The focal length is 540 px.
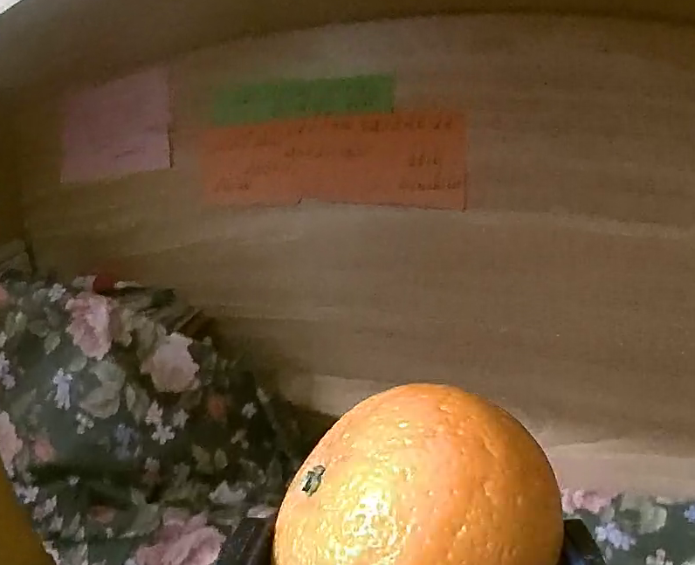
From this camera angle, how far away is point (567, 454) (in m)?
0.351

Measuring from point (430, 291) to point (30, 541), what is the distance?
28.8 centimetres

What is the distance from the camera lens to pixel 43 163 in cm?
48.6

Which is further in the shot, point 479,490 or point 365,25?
point 365,25

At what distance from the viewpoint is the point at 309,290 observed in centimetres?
40.6

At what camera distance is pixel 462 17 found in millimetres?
306

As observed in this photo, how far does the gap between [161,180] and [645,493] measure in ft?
1.491

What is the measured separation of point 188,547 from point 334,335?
0.188m

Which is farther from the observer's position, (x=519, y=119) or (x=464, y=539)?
(x=519, y=119)

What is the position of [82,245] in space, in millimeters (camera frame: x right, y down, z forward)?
(-263, -47, 493)

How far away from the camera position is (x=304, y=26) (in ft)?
1.124

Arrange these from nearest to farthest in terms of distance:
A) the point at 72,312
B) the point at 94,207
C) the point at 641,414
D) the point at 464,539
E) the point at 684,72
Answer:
1. the point at 464,539
2. the point at 684,72
3. the point at 641,414
4. the point at 72,312
5. the point at 94,207

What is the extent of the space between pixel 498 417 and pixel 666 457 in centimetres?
31.2

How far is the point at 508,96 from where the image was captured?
1.018 feet

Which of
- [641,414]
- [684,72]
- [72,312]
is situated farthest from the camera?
[72,312]

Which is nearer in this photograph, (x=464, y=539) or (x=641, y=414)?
(x=464, y=539)

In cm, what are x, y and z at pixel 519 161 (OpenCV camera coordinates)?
(10.4, -7.9, 31.9)

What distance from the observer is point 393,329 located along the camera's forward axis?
15.16 inches

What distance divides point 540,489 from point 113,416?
0.341m

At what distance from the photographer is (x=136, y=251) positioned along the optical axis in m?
0.466

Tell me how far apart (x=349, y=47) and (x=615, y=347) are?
0.267 meters

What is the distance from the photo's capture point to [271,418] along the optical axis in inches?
14.94

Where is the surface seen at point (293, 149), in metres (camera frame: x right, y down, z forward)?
(-0.039, -0.096, 0.378)
